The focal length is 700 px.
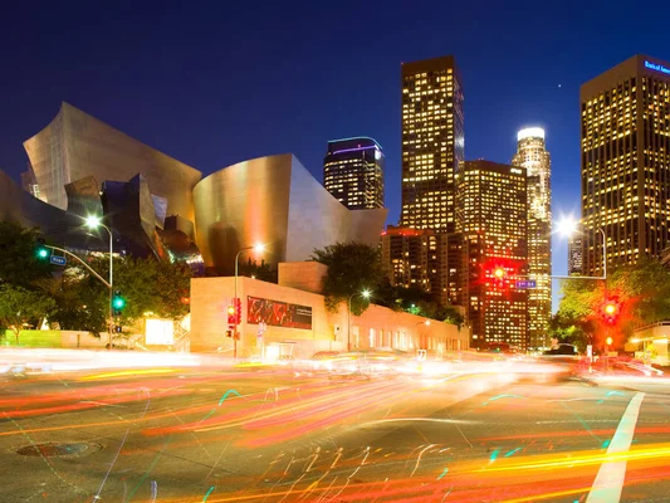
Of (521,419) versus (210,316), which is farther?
(210,316)

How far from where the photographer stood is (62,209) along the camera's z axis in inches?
3032

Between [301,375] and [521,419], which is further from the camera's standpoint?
[301,375]

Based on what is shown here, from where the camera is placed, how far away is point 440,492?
7.22 meters

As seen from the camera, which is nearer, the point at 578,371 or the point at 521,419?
the point at 521,419

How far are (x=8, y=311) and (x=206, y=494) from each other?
44.4 metres

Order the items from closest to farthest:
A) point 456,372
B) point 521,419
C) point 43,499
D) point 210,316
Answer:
point 43,499, point 521,419, point 456,372, point 210,316

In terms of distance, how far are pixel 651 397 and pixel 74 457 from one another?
17.7 m

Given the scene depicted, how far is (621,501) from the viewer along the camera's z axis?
22.6ft

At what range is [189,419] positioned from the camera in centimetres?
1336

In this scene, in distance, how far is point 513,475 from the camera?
810 centimetres

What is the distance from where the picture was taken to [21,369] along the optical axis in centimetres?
2781

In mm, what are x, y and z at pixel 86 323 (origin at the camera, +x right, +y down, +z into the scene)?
(-18270, 5308, 51767)

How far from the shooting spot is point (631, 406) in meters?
17.4

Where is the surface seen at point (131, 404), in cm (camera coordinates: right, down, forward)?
(-459, 344, 1589)

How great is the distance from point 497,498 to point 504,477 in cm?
110

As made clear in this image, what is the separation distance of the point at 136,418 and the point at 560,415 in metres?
8.62

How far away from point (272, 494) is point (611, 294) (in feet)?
179

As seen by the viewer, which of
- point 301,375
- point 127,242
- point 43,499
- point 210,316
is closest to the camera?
point 43,499

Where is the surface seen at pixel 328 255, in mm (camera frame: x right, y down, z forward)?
(-689, 486, 77065)

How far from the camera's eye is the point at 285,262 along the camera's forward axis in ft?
255

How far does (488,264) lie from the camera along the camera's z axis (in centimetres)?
3439

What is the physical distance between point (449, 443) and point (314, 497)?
4050mm
